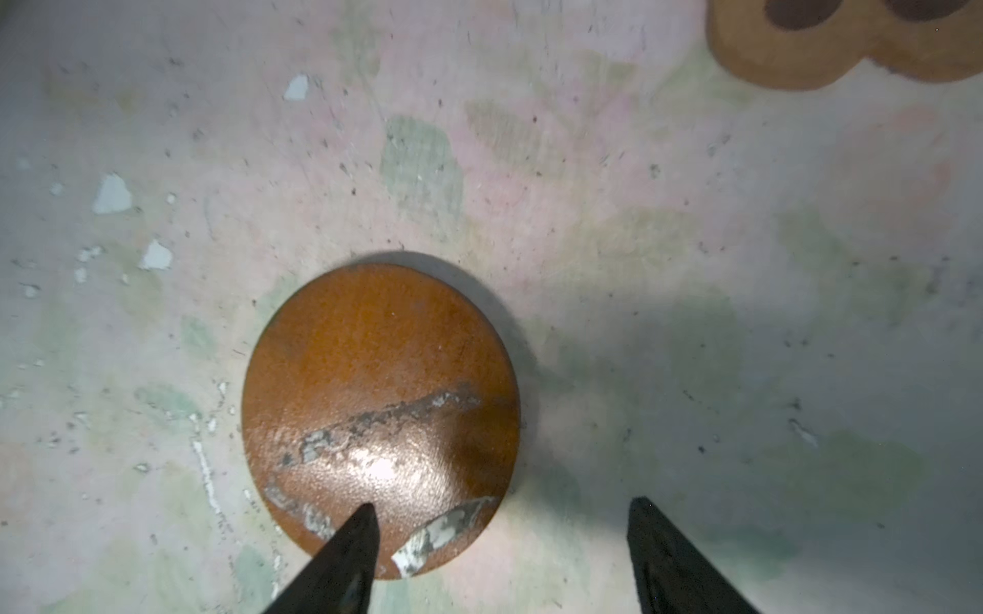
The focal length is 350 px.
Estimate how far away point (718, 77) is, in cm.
12.4
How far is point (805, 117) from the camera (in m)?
0.119
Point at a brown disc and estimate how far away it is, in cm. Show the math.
Position in the image: (380, 391)
Endpoints: (247, 371), (513, 466)
Span in pixels = sqrt((513 - 247)^2 + (466 - 371)^2) = 282 px
True span ≈ 11.1 cm
Distance from the camera = focal length * true span / span in pixels = 350 * 11.1 / 282 = 13.8 cm
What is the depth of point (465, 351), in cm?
12.7
